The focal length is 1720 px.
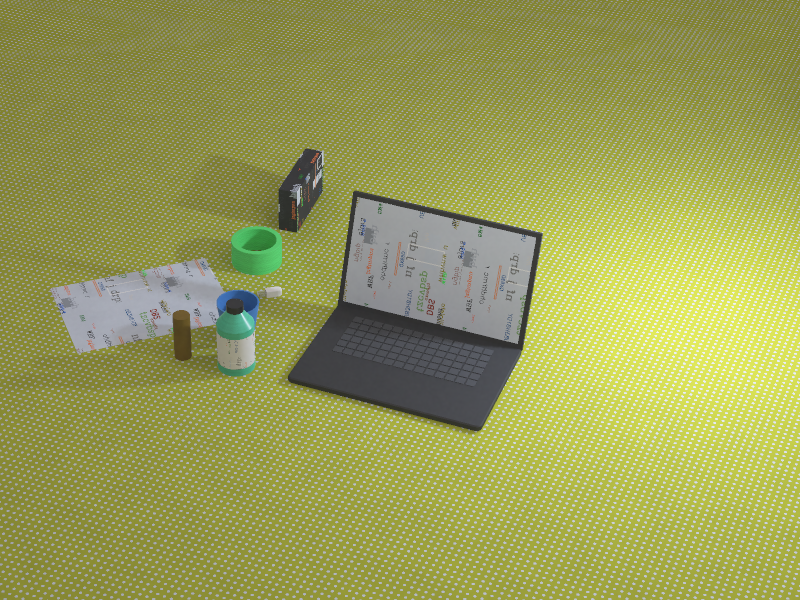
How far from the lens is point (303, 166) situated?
3.377 metres

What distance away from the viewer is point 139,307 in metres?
3.134

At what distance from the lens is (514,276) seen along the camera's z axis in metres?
3.016

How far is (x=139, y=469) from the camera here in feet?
9.097

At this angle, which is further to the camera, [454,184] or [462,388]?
[454,184]

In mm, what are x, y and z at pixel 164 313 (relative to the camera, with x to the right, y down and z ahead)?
(-426, 24, 3121)

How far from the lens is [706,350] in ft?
10.114

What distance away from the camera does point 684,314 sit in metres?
3.171

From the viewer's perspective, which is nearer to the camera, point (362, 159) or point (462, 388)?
point (462, 388)

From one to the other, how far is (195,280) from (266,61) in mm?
882

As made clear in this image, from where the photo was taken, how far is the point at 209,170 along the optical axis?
353.1 cm

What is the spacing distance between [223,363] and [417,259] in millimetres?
393

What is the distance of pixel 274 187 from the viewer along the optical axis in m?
3.485

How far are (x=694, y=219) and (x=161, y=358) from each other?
1.121 m

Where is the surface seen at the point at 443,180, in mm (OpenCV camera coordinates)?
(89, -244, 3529)

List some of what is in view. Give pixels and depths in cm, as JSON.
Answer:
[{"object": "laptop", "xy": [425, 312], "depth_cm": 308.8}]

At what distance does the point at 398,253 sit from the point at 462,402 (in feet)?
1.048

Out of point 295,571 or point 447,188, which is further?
point 447,188
